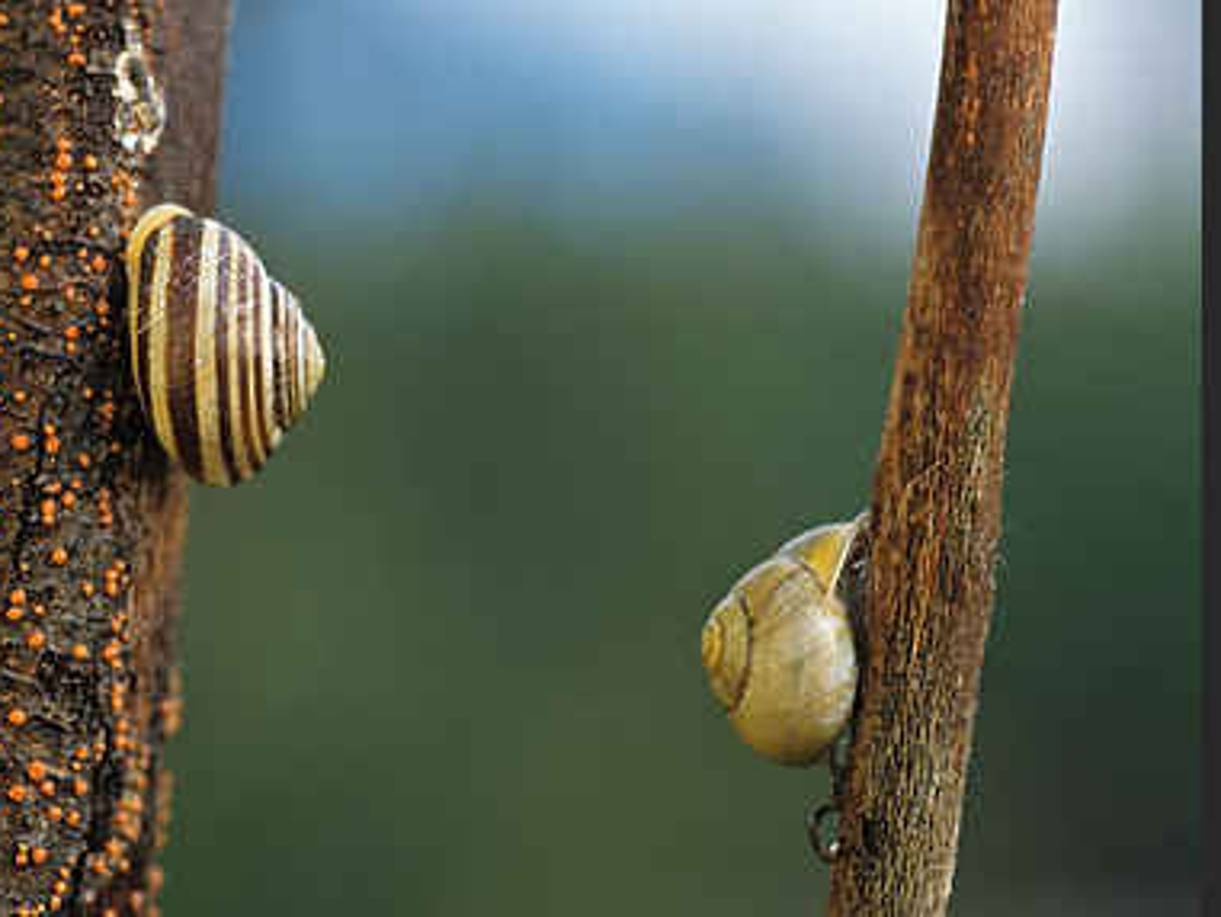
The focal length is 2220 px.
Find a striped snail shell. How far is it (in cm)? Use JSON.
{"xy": [216, 344], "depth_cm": 16.5}
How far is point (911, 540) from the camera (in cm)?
16.5
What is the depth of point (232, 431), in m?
0.168
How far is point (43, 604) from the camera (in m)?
0.164
